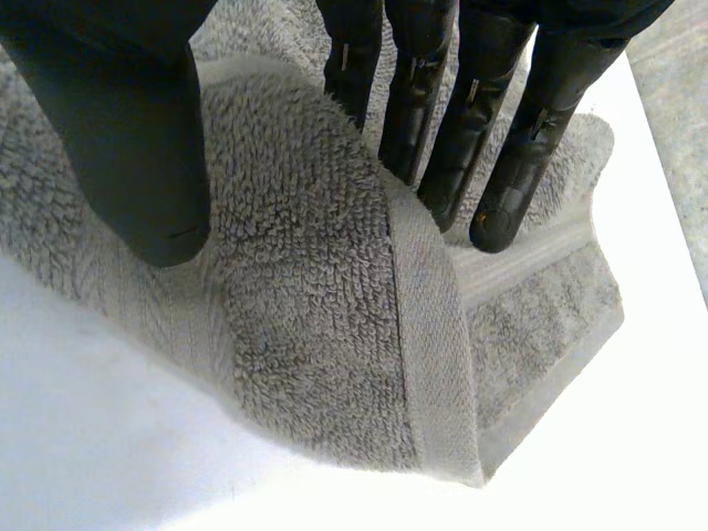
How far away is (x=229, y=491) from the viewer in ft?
0.426

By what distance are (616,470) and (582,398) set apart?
0.175ft

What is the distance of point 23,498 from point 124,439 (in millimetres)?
23

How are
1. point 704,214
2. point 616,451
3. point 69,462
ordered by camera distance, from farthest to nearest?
point 704,214, point 616,451, point 69,462

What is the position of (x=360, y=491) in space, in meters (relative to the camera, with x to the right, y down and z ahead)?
(0.004, 0.083, 0.156)

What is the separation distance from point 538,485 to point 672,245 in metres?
0.386

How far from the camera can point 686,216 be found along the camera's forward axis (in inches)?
20.24

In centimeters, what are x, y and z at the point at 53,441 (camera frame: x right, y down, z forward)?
(-7.4, 4.5, 10.8)

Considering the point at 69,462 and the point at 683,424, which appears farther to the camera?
the point at 683,424

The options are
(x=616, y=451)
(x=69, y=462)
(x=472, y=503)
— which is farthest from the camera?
(x=616, y=451)

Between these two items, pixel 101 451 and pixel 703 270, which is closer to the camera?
pixel 101 451

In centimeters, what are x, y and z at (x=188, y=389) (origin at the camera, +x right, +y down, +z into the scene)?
(-4.8, 3.8, 13.0)

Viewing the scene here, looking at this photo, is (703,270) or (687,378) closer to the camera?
(687,378)

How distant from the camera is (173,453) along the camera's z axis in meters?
0.123

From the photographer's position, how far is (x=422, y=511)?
17.1 centimetres

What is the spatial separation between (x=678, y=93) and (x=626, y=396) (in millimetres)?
417

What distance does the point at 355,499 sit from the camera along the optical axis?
0.154 metres

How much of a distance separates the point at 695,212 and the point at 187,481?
60.6 cm

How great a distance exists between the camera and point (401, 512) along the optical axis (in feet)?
0.540

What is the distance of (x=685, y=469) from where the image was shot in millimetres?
339

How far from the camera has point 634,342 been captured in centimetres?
33.7

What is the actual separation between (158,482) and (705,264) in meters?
0.606

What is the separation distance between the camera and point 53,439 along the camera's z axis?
108 millimetres
